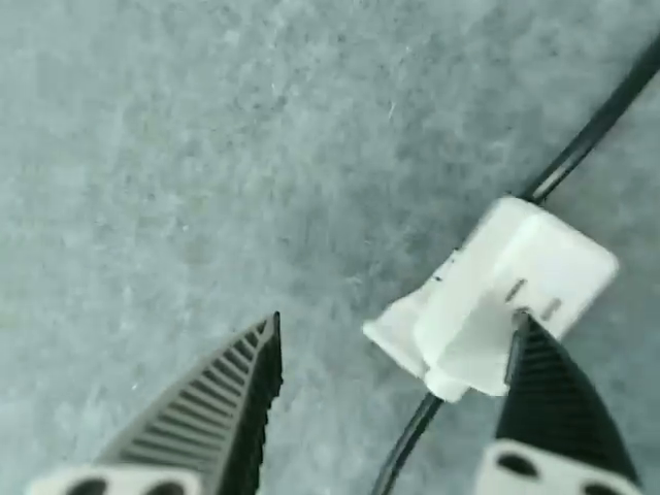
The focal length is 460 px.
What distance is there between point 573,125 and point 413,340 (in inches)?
2.95

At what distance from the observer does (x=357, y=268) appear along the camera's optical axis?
0.508 feet

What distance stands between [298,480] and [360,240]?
0.286ft

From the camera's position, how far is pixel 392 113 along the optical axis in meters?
0.15

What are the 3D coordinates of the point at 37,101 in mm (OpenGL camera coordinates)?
(-137, 71, -221)

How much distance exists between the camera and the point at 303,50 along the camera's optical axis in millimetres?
162

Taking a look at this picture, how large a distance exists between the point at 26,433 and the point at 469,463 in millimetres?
215

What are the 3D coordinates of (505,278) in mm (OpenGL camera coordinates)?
(47, -7, -123)

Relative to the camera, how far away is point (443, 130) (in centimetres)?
14.1

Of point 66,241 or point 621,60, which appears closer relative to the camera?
point 621,60

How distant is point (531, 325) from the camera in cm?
11.7

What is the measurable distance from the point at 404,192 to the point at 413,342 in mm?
47

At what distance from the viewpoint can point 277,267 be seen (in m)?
0.17

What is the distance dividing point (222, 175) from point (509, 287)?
0.364 ft

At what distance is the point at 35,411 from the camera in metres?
0.23

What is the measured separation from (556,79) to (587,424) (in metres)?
0.09

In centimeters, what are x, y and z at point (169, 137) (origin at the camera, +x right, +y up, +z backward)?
(-6.4, 4.6, -18.9)

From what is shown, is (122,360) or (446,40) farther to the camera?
(122,360)

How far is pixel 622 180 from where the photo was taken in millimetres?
121

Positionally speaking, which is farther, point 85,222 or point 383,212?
point 85,222

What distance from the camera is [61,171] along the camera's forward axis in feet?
0.70
